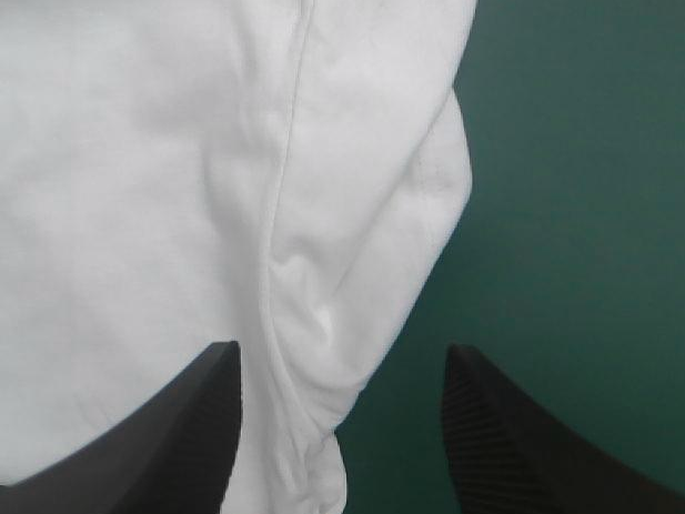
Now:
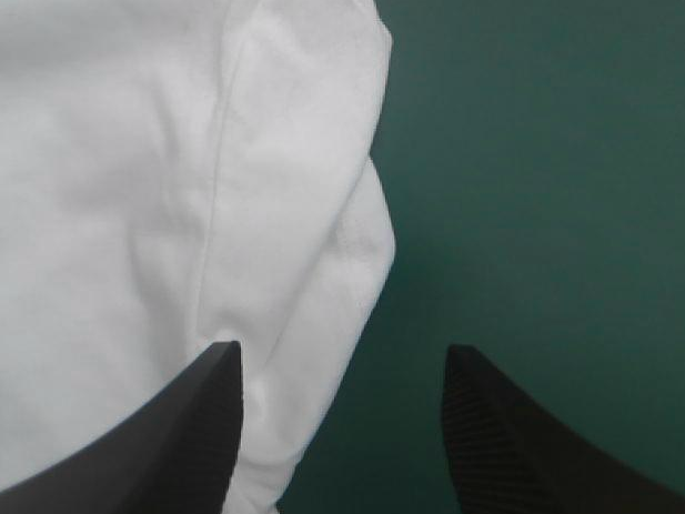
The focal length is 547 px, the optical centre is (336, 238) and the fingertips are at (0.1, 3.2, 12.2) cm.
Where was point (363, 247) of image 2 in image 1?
[439, 182]
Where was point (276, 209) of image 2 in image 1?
[355, 136]
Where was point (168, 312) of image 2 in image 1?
[240, 235]
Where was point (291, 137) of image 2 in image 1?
[373, 60]
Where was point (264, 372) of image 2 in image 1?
[333, 300]
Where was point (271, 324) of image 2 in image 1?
[342, 254]
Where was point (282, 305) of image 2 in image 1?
[354, 236]
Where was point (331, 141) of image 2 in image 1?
[414, 67]
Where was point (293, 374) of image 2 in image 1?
[362, 303]
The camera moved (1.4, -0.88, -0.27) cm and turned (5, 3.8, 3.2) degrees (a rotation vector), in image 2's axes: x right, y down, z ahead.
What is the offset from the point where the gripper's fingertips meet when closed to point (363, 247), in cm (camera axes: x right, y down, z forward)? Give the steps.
Same point in image 1: (439, 182)
Lens distortion: small
Corrected for the turn = (439, 182) rotated by (-5, -3.8, -3.2) degrees = (399, 226)
Shift in x = 399 − 363 = 36 px
Pixels from centre = 399 − 336 = 63 px
Depth = (focal length × move right − pixels from centre × move ahead) / shift = (547 × 1.4 − 63 × (-0.27)) / 36 = (765.8 − (-17.01)) / 36 = 782.81 / 36 = 21.7 cm
Right of the camera = (x − centre x) × depth / focal length = (363 − 336) × 21.7 / 547 = 1.1 cm
Down from the camera = (y − centre y) × depth / focal length = (247 − 238) × 21.7 / 547 = 0.4 cm
Offset = (right, down, depth) − fingertips = (1.1, 0.4, 21.7) − (0.1, 3.2, 12.2) = (1.0, -2.8, 9.5) cm
Is that point where the fingertips would close? no
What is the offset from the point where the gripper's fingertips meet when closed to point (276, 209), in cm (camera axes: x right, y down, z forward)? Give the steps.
Same point in image 1: (355, 136)
Lens distortion: small
Corrected for the turn = (355, 136) rotated by (-5, -3.8, -3.2) degrees = (314, 185)
Shift in x = 314 − 276 = 38 px
Pixels from centre = 314 − 336 = -22 px
Depth = (focal length × move right − pixels from centre × move ahead) / shift = (547 × 1.4 − (-22) × (-0.27)) / 38 = (765.8 − 5.94) / 38 = 759.86 / 38 = 20.0 cm
Right of the camera = (x − centre x) × depth / focal length = (276 − 336) × 20.0 / 547 = -2.2 cm
Down from the camera = (y − centre y) × depth / focal length = (209 − 238) × 20.0 / 547 = -1.1 cm
Offset = (right, down, depth) − fingertips = (-2.2, -1.1, 20.0) − (0.1, 3.2, 12.2) = (-2.3, -4.3, 7.8) cm
Is that point where the fingertips would close? no
